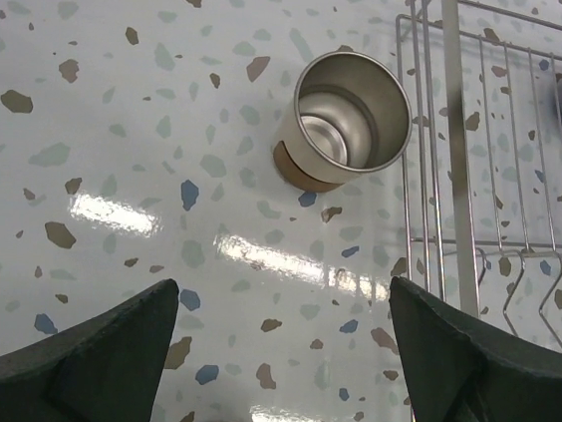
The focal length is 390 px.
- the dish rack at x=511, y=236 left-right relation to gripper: right
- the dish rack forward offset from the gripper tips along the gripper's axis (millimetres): 148
